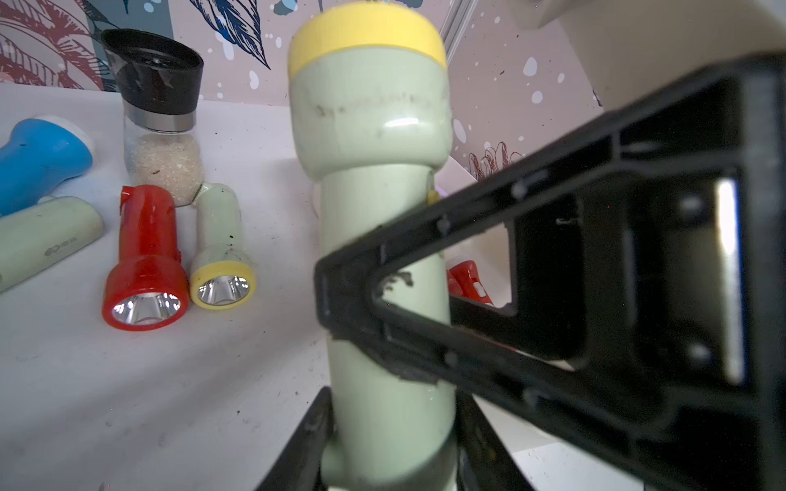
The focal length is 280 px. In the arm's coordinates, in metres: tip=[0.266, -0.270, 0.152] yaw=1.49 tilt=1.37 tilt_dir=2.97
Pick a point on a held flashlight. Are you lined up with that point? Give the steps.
Held flashlight: pixel (382, 212)
Spot straight below the gripper: (307, 490)
Gap right in the picture ≈ -0.027 m (measured parallel to the ground, though from here the point appears right of the landing spot)
Gap up in the picture ≈ 0.010 m
Picture right, in the arm's axes = (cos(yaw), sin(yaw)) = (cos(1.49), sin(1.49)) = (0.081, 0.997)
Picture up, in the arm's axes = (-sin(yaw), cos(yaw)) = (-0.997, 0.081)
Move = gap right * picture right + gap up * picture up = -0.027 * (0.081, 0.997) + 0.010 * (-0.997, 0.081) = (-0.012, -0.026) m
New position = tip + move = (0.266, -0.270) + (-0.012, -0.026) = (0.254, -0.296) m
Length of the move = sqrt((-0.012)^2 + (-0.026)^2) = 0.029 m
Lined up (within 0.02 m)? 0.029 >= 0.02, so no
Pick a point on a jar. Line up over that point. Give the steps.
Jar: pixel (161, 127)
Spot straight below the gripper: (307, 490)
Gap right in the picture ≈ -0.186 m
Gap up in the picture ≈ 0.195 m
Picture right, in the arm's axes = (cos(yaw), sin(yaw)) = (cos(1.49), sin(1.49)) = (0.081, 0.997)
Picture up, in the arm's axes = (-sin(yaw), cos(yaw)) = (-0.997, 0.081)
Move = gap right * picture right + gap up * picture up = -0.186 * (0.081, 0.997) + 0.195 * (-0.997, 0.081) = (-0.209, -0.170) m
New position = tip + move = (0.266, -0.270) + (-0.209, -0.170) = (0.057, -0.440) m
Length of the move = sqrt((-0.209)^2 + (-0.170)^2) = 0.269 m
Lined up to begin with (within 0.02 m)? 0.269 >= 0.02, so no
